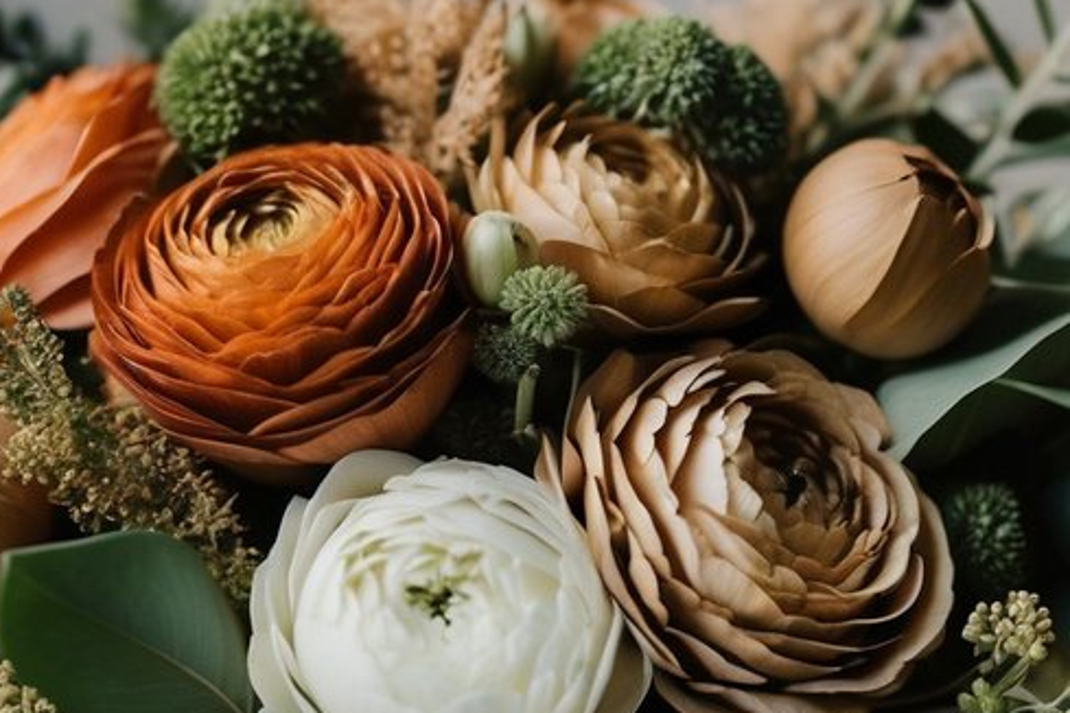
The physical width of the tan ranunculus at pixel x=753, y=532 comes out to 2.6 inches.
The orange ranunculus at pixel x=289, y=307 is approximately 2.2 inches in width.
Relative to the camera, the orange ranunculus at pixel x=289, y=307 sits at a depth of 17.4 inches.
